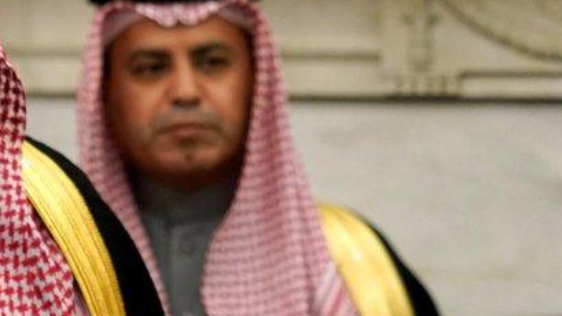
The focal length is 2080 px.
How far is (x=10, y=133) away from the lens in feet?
10.5

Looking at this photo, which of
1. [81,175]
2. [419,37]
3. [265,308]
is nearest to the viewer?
[81,175]

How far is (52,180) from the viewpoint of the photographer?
3.28 m

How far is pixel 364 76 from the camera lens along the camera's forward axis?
5414 mm

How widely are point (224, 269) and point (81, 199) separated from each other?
1.34 metres

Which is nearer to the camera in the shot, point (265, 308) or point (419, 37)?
point (265, 308)

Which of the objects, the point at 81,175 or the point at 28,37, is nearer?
the point at 81,175

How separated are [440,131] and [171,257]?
1052mm

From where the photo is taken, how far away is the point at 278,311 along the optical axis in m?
4.51

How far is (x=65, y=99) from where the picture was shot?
5496 mm

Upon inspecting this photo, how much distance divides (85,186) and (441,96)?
220 cm

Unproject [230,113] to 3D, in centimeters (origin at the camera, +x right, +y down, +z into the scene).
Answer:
(-11, -10, 466)

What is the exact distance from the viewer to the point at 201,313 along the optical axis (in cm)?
457

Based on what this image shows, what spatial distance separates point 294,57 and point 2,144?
90.9 inches

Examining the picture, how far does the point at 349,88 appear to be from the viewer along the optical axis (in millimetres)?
5409

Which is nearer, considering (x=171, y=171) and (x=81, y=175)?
(x=81, y=175)

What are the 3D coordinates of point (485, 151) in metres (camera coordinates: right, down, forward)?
(0.53, -0.02, 5.41)

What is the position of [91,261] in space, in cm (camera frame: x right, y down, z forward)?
(-29, 16, 319)

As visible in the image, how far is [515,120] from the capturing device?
5.41m

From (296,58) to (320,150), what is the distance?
25 centimetres

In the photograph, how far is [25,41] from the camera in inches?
214

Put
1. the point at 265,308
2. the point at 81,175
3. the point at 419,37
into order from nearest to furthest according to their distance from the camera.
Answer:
the point at 81,175
the point at 265,308
the point at 419,37

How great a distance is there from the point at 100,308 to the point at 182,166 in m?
1.49
